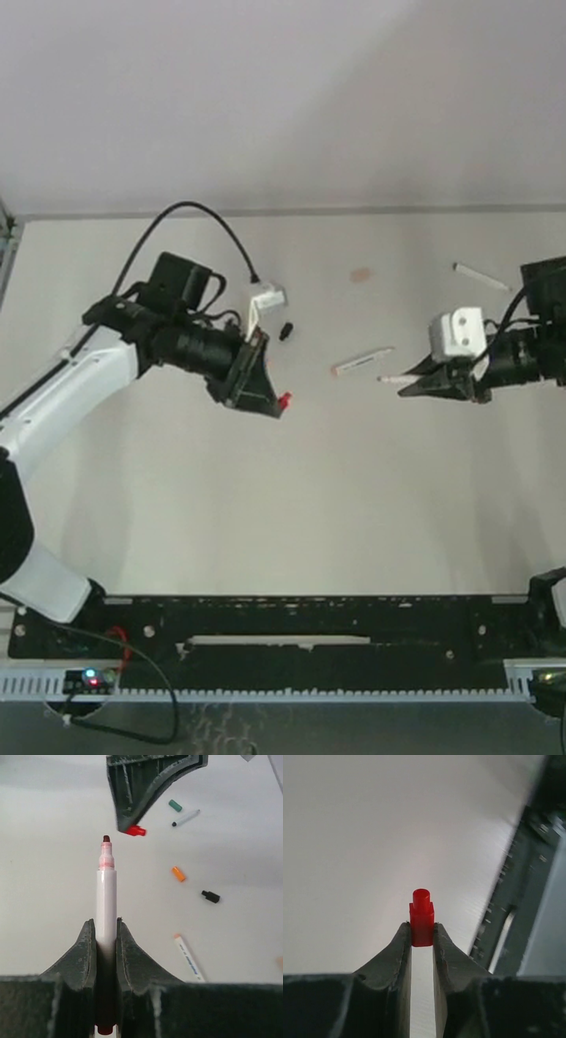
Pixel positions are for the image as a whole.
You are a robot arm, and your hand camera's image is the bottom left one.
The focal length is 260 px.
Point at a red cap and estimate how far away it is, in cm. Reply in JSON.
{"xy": [135, 831], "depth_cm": 32.7}
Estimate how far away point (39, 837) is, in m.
0.476
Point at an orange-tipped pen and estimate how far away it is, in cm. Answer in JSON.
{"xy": [188, 958], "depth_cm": 43.0}
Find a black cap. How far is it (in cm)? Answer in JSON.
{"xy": [210, 897], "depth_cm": 48.2}
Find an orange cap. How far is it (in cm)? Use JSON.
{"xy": [178, 873], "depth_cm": 49.1}
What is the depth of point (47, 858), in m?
0.461
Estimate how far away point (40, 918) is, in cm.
41.6
